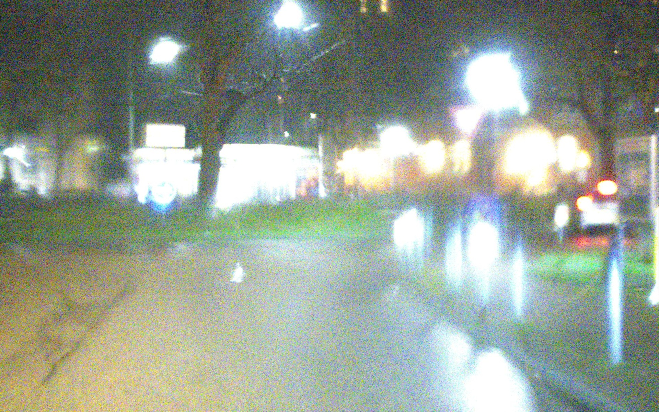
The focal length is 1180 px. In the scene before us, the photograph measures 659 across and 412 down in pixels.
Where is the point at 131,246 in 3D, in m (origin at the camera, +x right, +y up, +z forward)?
(-5.29, -1.20, 31.83)

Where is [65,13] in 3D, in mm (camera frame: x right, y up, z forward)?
(-8071, 5762, 36218)

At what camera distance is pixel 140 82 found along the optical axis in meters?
31.6

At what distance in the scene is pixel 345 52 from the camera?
113ft

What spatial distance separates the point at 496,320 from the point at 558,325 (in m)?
2.25

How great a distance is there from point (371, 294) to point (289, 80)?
2147cm

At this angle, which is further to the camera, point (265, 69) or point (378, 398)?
point (265, 69)

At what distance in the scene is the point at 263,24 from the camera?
33338mm

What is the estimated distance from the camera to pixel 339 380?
8920 millimetres

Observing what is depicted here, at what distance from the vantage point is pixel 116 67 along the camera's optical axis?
103 feet

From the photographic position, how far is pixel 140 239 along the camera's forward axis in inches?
1248

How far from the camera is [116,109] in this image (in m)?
31.4

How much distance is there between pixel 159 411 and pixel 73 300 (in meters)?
7.25

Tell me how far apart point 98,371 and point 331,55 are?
26095 millimetres

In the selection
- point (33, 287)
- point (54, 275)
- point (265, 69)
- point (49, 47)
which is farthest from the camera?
point (265, 69)

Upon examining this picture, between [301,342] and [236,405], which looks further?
[301,342]

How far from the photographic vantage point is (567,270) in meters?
17.0

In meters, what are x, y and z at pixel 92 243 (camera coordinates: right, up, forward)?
(-6.32, -1.10, 31.64)

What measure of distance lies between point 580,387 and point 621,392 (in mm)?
604

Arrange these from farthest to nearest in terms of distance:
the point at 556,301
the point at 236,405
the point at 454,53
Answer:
the point at 454,53, the point at 556,301, the point at 236,405

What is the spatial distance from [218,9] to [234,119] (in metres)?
3.24

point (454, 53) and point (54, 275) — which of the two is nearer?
point (54, 275)

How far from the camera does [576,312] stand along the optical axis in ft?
42.1
